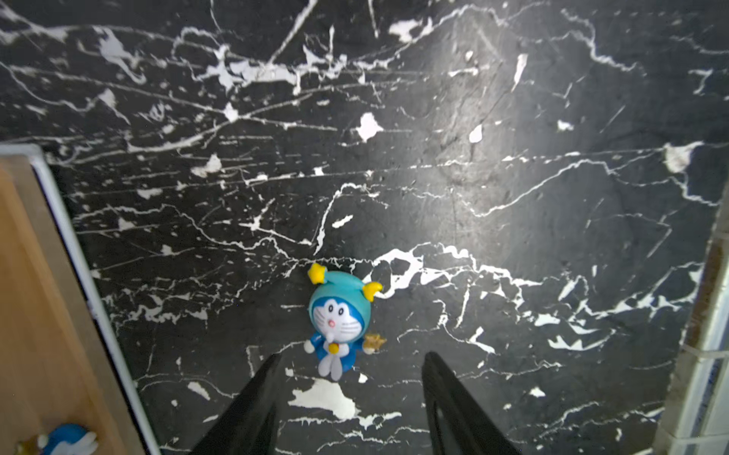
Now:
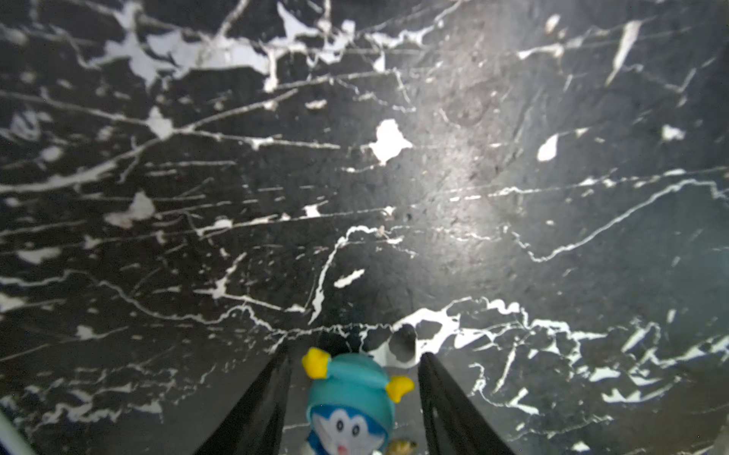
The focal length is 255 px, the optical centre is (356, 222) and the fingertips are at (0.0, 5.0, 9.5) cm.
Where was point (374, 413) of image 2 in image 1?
[355, 304]
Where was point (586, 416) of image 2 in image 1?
[537, 361]
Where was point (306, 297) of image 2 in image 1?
[313, 233]
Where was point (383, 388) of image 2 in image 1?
[361, 289]
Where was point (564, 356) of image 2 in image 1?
[510, 300]
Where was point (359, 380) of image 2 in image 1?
[345, 282]
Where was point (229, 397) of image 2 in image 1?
[255, 310]
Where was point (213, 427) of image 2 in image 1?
[241, 336]
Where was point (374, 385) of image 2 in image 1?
[355, 287]
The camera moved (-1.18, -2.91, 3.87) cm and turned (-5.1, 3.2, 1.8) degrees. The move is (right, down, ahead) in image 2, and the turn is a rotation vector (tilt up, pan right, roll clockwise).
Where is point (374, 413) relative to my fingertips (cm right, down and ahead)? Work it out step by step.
Same point in image 1: (355, 304)
Lens distortion: small
With the camera's turn undone = (355, 304) rotated by (5.1, -3.2, -1.8) degrees = (343, 280)
Shift in y = 280 − 413 = -133 px
Pixels from centre = 280 − 222 = 58 px
Depth = (focal length × move down − pixels from centre × move ahead) ÷ shift = (255 × (-2.91) − 58 × 3.87) ÷ (-133) = (-742.05 − 224.46) ÷ (-133) = -966.51 ÷ (-133) = 7.3 cm
Right of the camera ≈ 0.5 cm
Down from the camera ≈ 5.1 cm
From the fingertips = (right, down, depth) − fingertips = (0.5, 5.1, 7.3) − (0.0, 5.0, 9.5) = (0.5, 0.1, -2.2) cm
If I closed now, would that point be between the fingertips? yes
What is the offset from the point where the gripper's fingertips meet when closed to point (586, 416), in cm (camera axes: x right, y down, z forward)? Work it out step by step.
Same point in image 1: (537, 361)
Lens distortion: small
With the camera's turn undone = (537, 361) rotated by (5.1, -3.2, -1.8) degrees = (513, 324)
Shift in y = 324 − 416 = -92 px
Pixels from centre = 324 − 222 = 102 px
Depth = (focal length × move down − pixels from centre × move ahead) ÷ shift = (255 × (-2.91) − 102 × 3.87) ÷ (-92) = (-742.05 − 394.74) ÷ (-92) = -1136.79 ÷ (-92) = 12.4 cm
Right of the camera ≈ 11.2 cm
Down from the camera ≈ 8.9 cm
From the fingertips = (right, down, depth) − fingertips = (11.2, 8.9, 12.4) − (0.0, 5.0, 9.5) = (11.2, 3.9, 2.9) cm
If I closed now, would that point be between the fingertips? no
